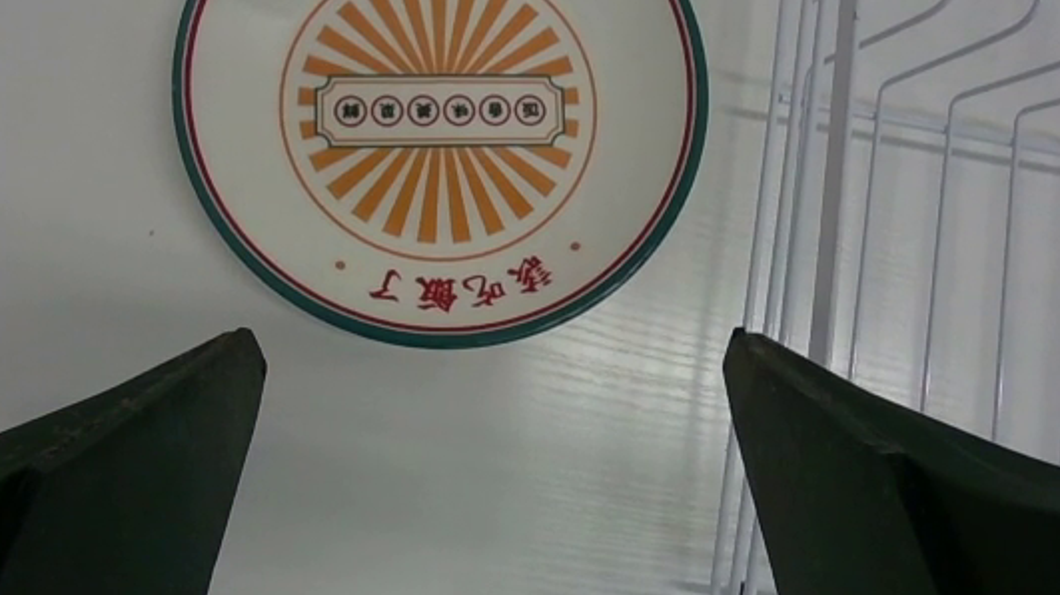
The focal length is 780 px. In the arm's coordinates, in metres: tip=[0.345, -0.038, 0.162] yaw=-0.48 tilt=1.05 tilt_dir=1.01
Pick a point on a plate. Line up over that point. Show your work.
Plate: at (444, 72)
Spot straight below the gripper: (453, 369)
Gap right in the picture ≈ -0.005 m
Gap up in the picture ≈ 0.115 m
Picture right, in the arm's axes = (cos(yaw), sin(yaw)) = (cos(-0.48), sin(-0.48)) = (0.887, -0.462)
Picture up, in the arm's axes = (-sin(yaw), cos(yaw)) = (0.462, 0.887)
Move = gap right × picture right + gap up × picture up = -0.005 × (0.887, -0.462) + 0.115 × (0.462, 0.887) = (0.049, 0.104) m
Goal = tip + move = (0.345, -0.038) + (0.049, 0.104) = (0.394, 0.066) m
Length of the move = √(0.049² + 0.104²) = 0.115 m
Lined up before the move (within 0.02 m)? 0.115 ≥ 0.02, so no
